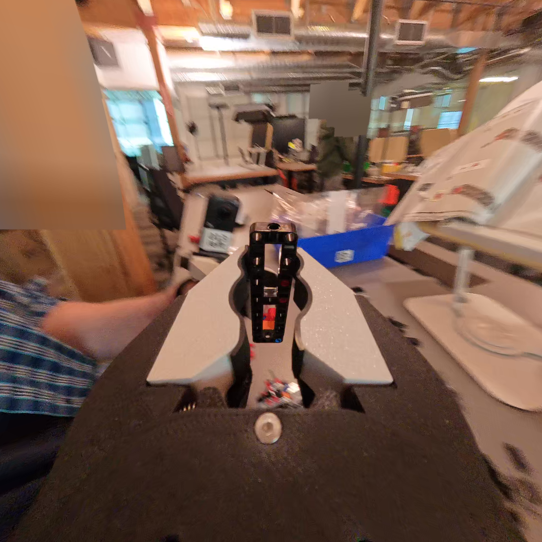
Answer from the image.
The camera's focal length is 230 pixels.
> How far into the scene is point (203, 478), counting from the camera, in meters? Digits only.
0.042
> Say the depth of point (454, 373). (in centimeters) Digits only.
32.2
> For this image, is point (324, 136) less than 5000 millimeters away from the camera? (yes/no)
yes
